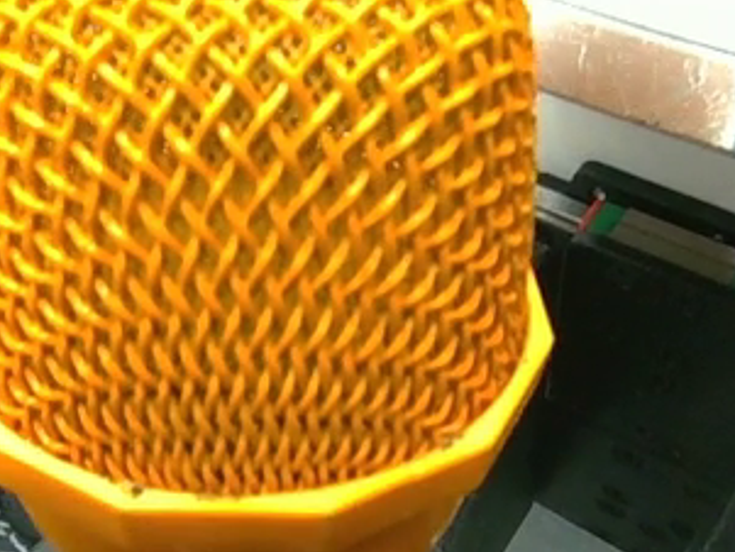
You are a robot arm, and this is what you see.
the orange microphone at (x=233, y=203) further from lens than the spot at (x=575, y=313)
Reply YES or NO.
NO
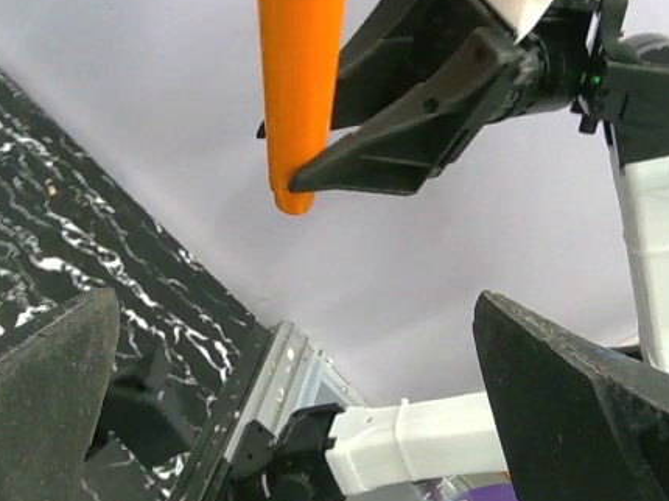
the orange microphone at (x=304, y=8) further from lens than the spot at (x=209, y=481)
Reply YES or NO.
NO
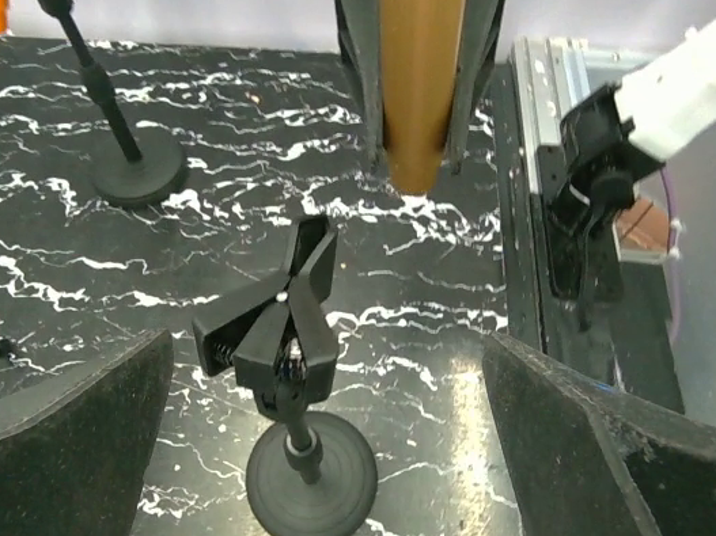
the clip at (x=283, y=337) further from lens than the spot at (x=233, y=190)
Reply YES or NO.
NO
